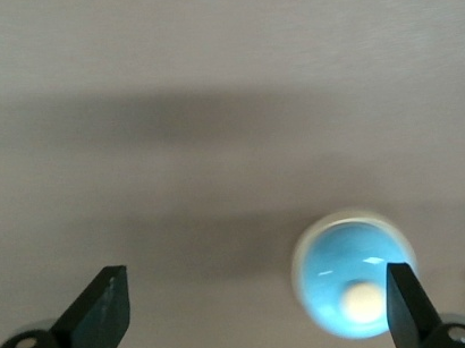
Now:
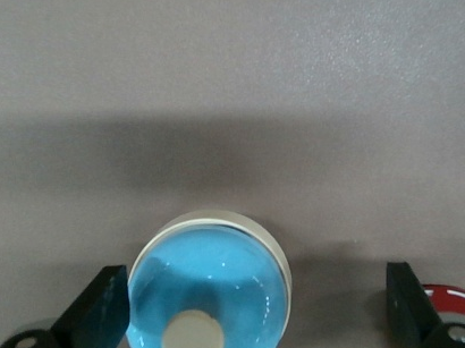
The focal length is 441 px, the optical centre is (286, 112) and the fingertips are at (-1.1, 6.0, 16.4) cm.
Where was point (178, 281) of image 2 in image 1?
[342, 261]
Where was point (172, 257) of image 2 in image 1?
[332, 246]
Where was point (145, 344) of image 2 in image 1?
[326, 298]
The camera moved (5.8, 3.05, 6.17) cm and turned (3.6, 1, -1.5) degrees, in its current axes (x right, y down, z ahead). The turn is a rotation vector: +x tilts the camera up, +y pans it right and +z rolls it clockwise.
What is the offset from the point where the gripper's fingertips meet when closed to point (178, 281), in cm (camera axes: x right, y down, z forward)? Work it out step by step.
Match in image 1: (342, 261)
Lens distortion: small
Corrected for the turn = (342, 261) rotated by (-3.6, -1, 1.5) degrees = (331, 294)
Shift in x = 331 - 178 = 153 px
Pixels from centre = 331 - 286 = 45 px
Depth = (focal length * move right - pixels from centre * move ahead) / shift = (441 * 5.8 - 45 * 6.17) / 153 = (2557.8 - 277.65) / 153 = 2280.15 / 153 = 14.9 cm
Right of the camera = (x - centre x) * depth / focal length = (178 - 286) * 14.9 / 441 = -3.6 cm
Down from the camera = (y - centre y) * depth / focal length = (281 - 112) * 14.9 / 441 = 5.7 cm
From the fingertips = (right, down, depth) - fingertips = (-3.6, 5.7, 14.9) - (-1.1, 6.0, 16.4) = (-2.5, -0.3, -1.5) cm
Between the fingers? maybe
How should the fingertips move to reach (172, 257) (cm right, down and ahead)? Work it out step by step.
Match in image 1: (332, 246)
Lens distortion: small
Corrected for the turn = (332, 246) rotated by (-3.6, -1, 1.5) degrees = (321, 278)
Shift in x = 321 - 172 = 149 px
Pixels from centre = 321 - 286 = 35 px
Depth = (focal length * move right - pixels from centre * move ahead) / shift = (441 * 5.8 - 35 * 6.17) / 149 = (2557.8 - 215.95) / 149 = 2341.85 / 149 = 15.7 cm
Right of the camera = (x - centre x) * depth / focal length = (172 - 286) * 15.7 / 441 = -4.1 cm
Down from the camera = (y - centre y) * depth / focal length = (257 - 112) * 15.7 / 441 = 5.2 cm
From the fingertips = (right, down, depth) - fingertips = (-4.1, 5.2, 15.7) - (-1.1, 6.0, 16.4) = (-3.0, -0.8, -0.7) cm
Between the fingers? maybe
